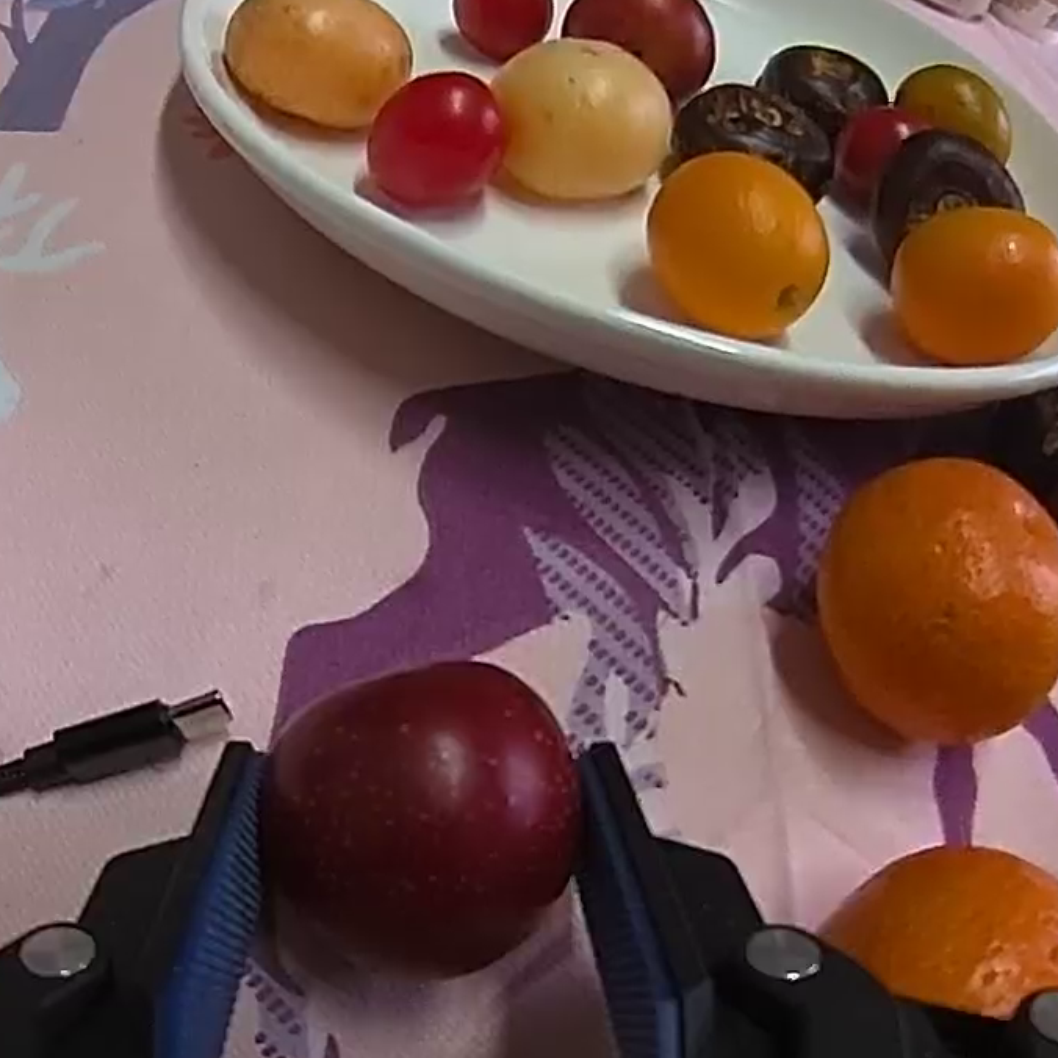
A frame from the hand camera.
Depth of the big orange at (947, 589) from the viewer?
0.124 meters
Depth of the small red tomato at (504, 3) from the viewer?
0.233 meters
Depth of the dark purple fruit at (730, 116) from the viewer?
0.204 meters
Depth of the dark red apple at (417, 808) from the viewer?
0.100 meters
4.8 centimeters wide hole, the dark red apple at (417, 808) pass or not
Yep
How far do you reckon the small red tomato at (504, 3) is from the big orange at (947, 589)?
0.195 meters
